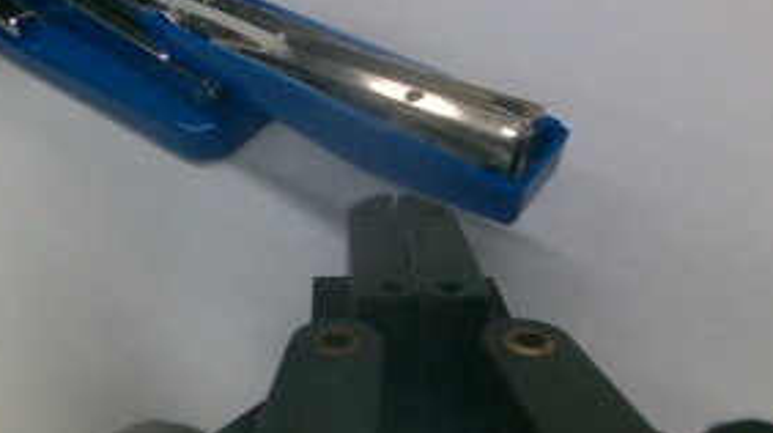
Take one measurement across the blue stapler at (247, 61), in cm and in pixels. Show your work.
Physical size ~ 4.5 cm
Endpoints: (207, 158), (271, 6)
Size in the image = sqrt((271 - 207)**2 + (158 - 6)**2) = 165 px
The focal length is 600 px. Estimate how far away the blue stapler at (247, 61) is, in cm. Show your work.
Depth = focal length * physical size / size in the image = 600 * 4.5 / 165 = 16.4 cm
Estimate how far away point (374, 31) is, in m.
0.210
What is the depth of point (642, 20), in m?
0.210
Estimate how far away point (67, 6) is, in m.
0.190
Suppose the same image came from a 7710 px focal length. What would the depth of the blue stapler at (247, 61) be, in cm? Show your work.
Depth = focal length * physical size / size in the image = 7710 * 4.5 / 165 = 210.3 cm
